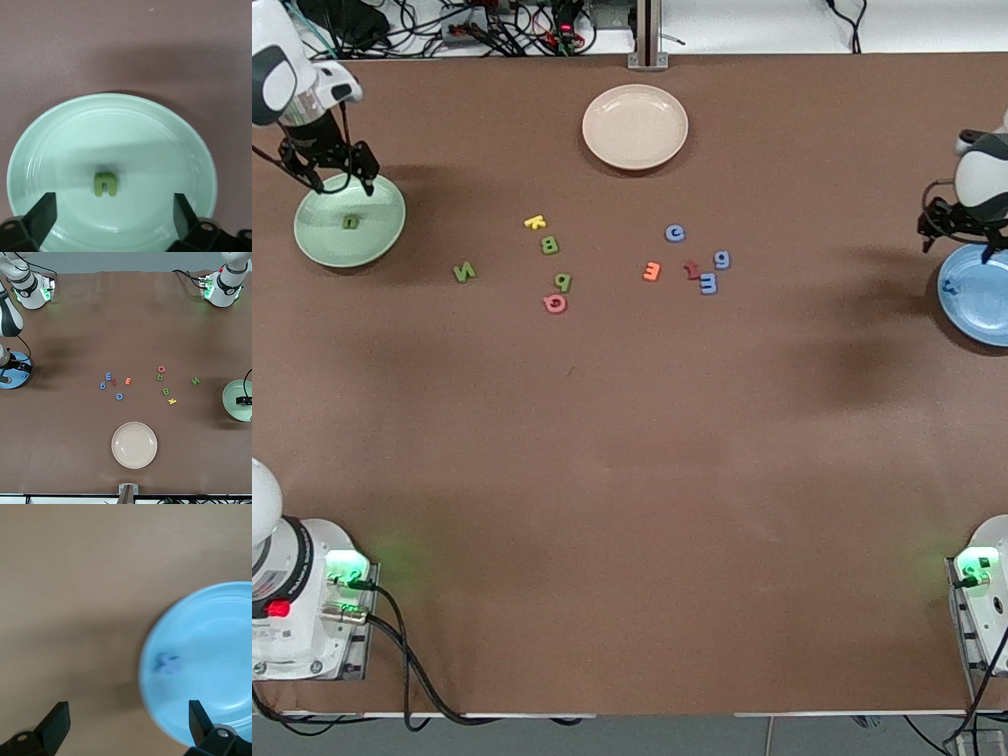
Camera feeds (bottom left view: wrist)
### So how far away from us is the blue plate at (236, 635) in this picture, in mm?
222 mm.

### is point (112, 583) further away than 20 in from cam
No.

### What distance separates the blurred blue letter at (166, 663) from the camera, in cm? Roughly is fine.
23 cm.

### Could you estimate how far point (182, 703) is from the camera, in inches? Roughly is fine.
9 in.

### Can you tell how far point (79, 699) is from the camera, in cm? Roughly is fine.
26 cm.

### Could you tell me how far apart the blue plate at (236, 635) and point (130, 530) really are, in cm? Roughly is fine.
16 cm.

